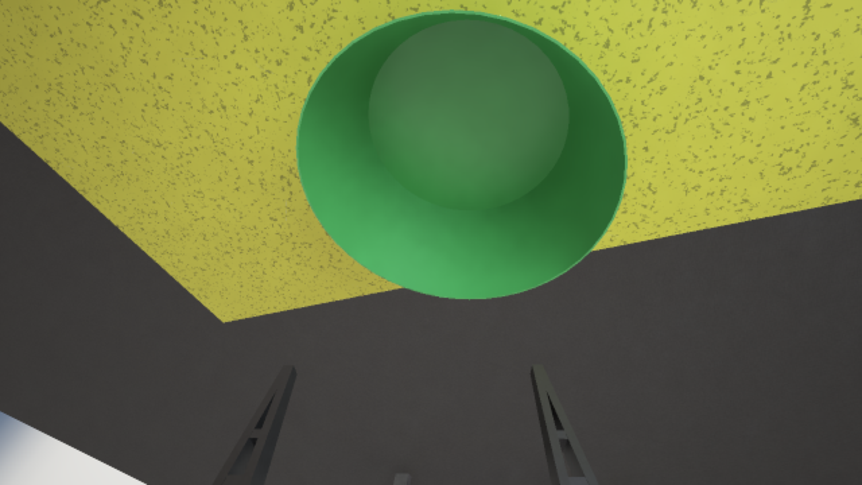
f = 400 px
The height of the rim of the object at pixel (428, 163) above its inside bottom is 10 cm.
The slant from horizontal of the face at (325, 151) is 77 degrees.
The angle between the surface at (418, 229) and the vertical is 14 degrees.
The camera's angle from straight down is 42 degrees.
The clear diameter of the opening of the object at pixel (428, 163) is 23 cm.
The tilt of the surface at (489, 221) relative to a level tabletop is 75 degrees.
